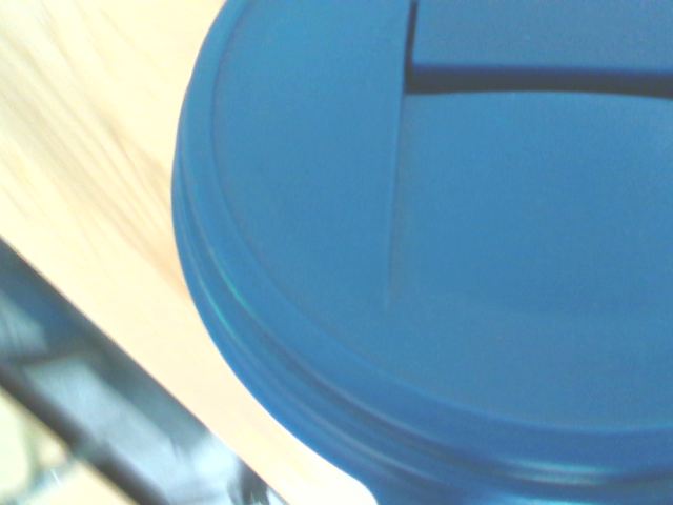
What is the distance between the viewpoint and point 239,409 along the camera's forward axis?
16.23 inches

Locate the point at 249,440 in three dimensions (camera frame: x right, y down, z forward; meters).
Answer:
(-0.057, 0.125, 0.414)

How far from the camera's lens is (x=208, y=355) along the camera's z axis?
410 millimetres

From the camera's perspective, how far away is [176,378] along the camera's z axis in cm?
41.1

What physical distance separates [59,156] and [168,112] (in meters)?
0.074

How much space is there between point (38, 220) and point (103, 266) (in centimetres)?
5.0

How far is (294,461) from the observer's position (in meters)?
0.413

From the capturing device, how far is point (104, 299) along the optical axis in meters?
0.409

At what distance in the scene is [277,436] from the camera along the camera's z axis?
412mm

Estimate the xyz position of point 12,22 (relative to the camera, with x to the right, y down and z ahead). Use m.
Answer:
(-0.206, -0.142, 0.407)

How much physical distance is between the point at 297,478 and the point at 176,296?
14.1 cm

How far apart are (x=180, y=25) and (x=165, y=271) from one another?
0.158 metres

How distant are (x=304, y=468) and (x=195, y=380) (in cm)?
9.1

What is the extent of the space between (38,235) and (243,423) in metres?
0.177

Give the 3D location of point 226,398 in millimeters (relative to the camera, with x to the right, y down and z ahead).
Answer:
(-72, 98, 412)

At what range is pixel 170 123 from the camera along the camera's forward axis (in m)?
0.409

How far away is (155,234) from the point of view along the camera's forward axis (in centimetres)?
40.8

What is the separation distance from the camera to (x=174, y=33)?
1.346 feet
